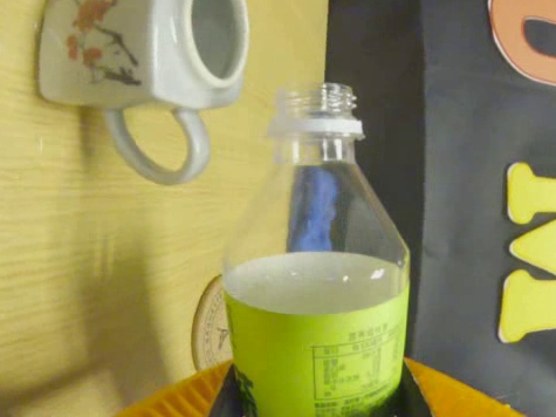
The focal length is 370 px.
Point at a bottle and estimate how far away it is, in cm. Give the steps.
Position in the image: (315, 254)
Edges: (226, 298), (406, 298)
Size in pixels = 406 - 226 = 180 px
True size ≈ 5.4 cm
Depth = focal length * true size / size in pixels = 370 * 5.4 / 180 = 11.1 cm
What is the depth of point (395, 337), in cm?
10.9
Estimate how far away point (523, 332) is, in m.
0.590
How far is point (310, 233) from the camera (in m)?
0.106
